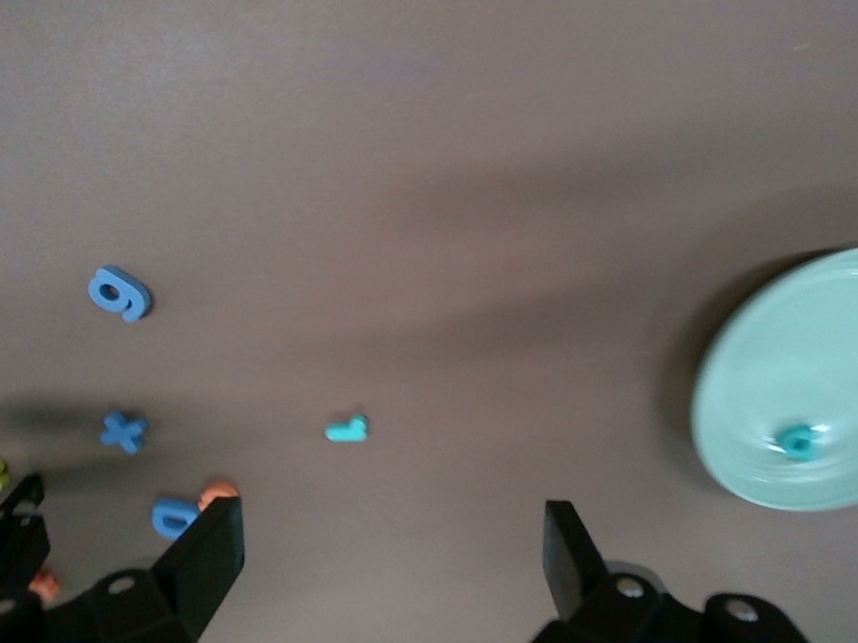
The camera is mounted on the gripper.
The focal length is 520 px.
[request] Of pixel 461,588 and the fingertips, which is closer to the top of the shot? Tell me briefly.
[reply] The fingertips are closer to the top edge than pixel 461,588.
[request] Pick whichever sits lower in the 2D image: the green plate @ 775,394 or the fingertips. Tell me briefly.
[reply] In the 2D image, the fingertips appear lower than the green plate @ 775,394.
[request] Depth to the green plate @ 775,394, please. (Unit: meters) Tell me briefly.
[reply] The green plate @ 775,394 sits 0.359 meters from the camera.
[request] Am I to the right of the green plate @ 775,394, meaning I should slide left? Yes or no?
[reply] no
